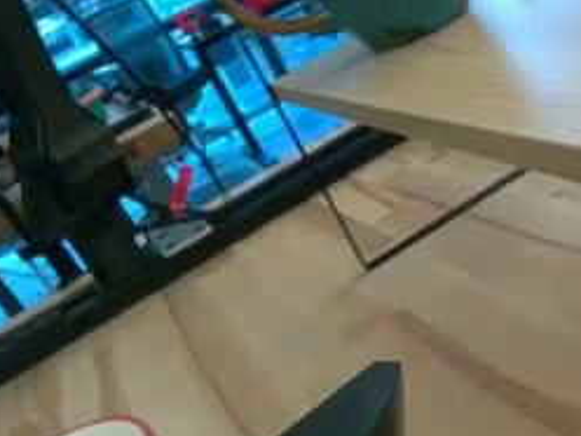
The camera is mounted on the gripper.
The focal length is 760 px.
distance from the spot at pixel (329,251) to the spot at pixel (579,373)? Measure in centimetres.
It's about 30.5 cm.
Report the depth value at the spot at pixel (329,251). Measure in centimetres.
Somewhere near 62.2 cm.
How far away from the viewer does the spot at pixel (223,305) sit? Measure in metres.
That's 0.631 m.
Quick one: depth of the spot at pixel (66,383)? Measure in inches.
25.7 in.
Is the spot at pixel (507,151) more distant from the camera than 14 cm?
yes
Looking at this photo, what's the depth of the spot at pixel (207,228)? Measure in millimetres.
That's 761 mm.
